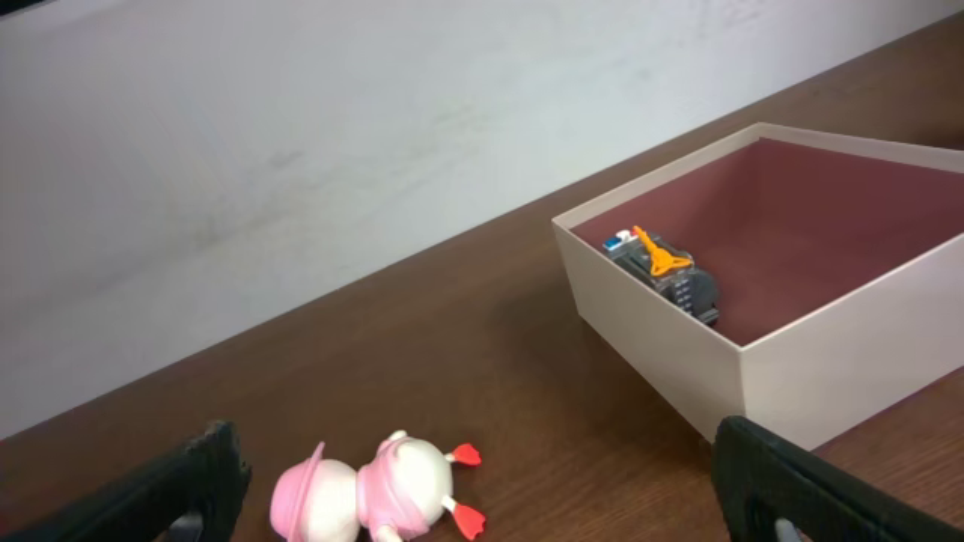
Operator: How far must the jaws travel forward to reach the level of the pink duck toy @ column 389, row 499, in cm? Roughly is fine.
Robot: approx. 12 cm
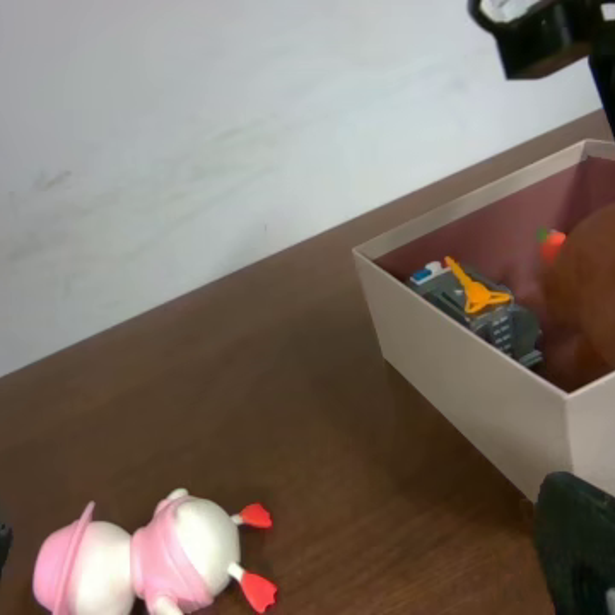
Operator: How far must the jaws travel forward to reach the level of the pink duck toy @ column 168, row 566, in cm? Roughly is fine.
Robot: approx. 12 cm
